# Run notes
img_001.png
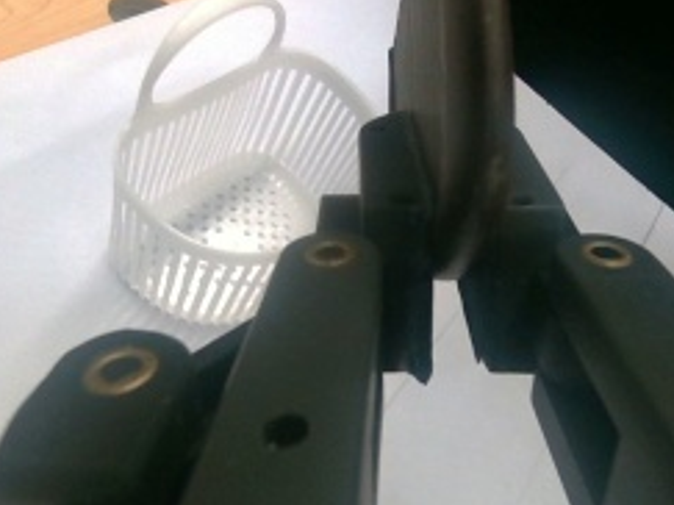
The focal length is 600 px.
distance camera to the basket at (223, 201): 366 millimetres.
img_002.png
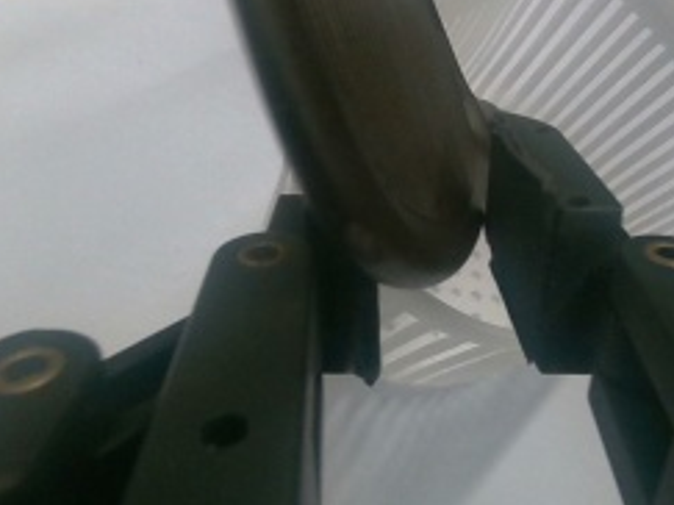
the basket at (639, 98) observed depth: 188 millimetres.
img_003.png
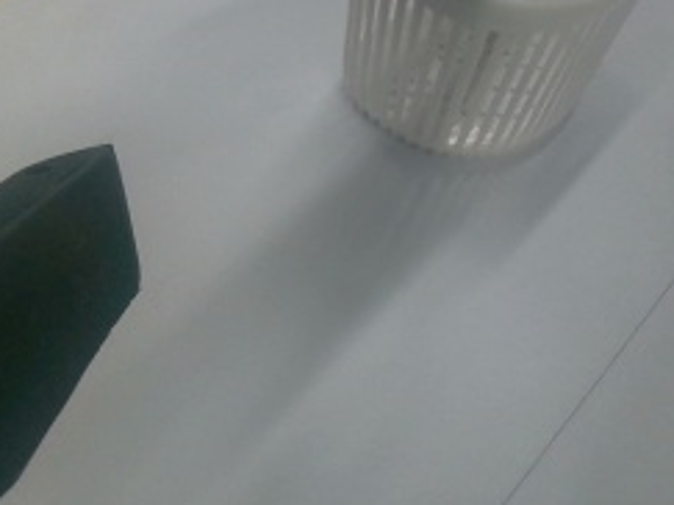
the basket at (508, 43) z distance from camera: 186 millimetres.
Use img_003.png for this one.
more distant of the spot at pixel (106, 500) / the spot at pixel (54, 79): The spot at pixel (54, 79).
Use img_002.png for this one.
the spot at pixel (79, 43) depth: 222 millimetres.
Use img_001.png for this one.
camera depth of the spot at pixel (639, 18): 872 millimetres.
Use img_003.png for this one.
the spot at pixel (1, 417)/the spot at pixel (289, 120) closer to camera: The spot at pixel (1, 417).
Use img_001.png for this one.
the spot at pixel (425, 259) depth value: 87 millimetres.
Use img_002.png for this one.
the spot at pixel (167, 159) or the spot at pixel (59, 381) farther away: The spot at pixel (167, 159).
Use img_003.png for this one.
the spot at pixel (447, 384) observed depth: 215 millimetres.
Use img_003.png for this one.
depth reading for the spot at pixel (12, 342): 68 millimetres.
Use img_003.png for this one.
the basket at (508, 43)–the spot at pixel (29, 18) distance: 217 millimetres.
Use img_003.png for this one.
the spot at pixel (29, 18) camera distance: 278 millimetres.
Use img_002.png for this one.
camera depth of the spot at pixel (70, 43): 221 millimetres.
